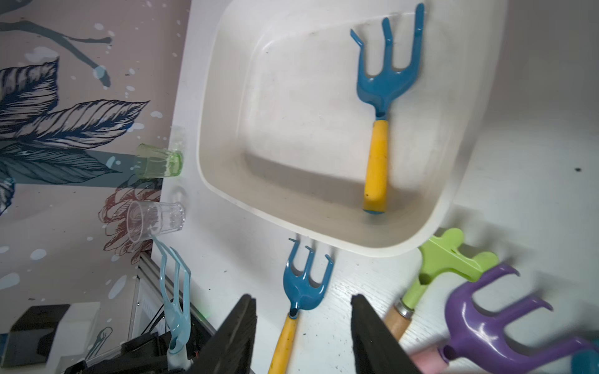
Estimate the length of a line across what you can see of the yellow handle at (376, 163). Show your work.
Physical size ~ 10.2 cm
Opposite edges: (373, 213), (379, 120)
Size in the image = sqrt((379 - 373)**2 + (213 - 120)**2) = 93 px
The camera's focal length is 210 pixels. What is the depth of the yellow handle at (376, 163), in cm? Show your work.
Distance from the camera = focal length * physical size / size in the image = 210 * 10.2 / 93 = 23.0 cm
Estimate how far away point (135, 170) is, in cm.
57.7
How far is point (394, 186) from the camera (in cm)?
25.2
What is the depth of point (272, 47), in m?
0.364
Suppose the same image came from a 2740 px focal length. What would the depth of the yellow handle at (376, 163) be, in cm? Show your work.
Distance from the camera = focal length * physical size / size in the image = 2740 * 10.2 / 93 = 300.5 cm
